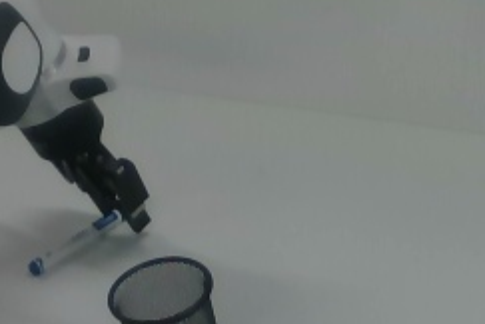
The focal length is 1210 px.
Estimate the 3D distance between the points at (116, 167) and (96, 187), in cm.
4.4
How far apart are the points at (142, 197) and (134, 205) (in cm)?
1.2
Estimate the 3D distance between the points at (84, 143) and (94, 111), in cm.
3.4
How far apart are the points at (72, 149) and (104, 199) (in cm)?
13.3
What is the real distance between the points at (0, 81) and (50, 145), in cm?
16.5
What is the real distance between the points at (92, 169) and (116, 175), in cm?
3.4
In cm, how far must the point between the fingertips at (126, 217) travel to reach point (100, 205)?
3.2
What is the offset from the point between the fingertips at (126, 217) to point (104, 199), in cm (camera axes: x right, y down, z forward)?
-2.5, -1.9, 0.8
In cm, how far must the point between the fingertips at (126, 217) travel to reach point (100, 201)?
3.3
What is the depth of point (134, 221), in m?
1.25
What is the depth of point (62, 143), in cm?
116.2
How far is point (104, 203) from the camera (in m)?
1.29
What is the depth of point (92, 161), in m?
1.19
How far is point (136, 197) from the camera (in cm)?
121.5
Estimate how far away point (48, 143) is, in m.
1.16
